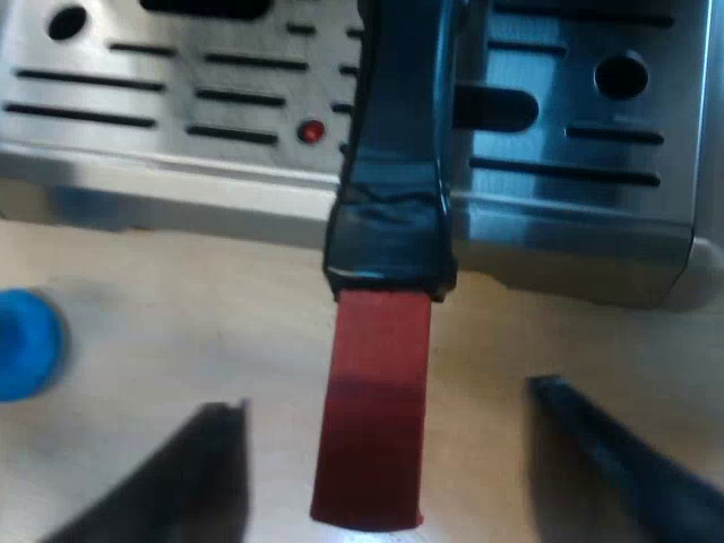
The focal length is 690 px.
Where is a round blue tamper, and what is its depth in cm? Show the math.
Position in the image: (23, 345)
Edge pixels: (34, 291), (34, 396)
Span in pixels = 396 - 291 = 105 px
True span: about 4.7 cm
Depth = focal length * true span / span in pixels = 690 * 4.7 / 105 = 30.9 cm
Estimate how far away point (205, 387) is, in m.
0.30
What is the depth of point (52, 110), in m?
0.28
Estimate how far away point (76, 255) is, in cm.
32.5
